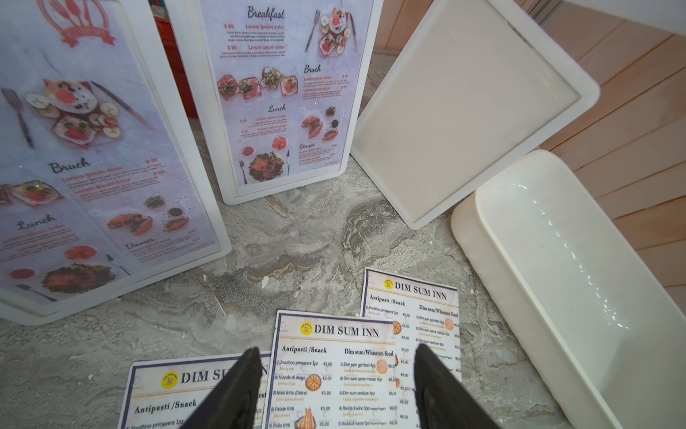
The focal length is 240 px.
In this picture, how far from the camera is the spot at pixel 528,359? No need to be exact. I'd estimate 33 centimeters.
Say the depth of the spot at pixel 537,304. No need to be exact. 28 centimeters, roughly.
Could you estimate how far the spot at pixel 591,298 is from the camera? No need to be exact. Somewhere near 40 centimeters.
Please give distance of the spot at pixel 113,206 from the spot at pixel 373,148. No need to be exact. 28 centimeters or so.
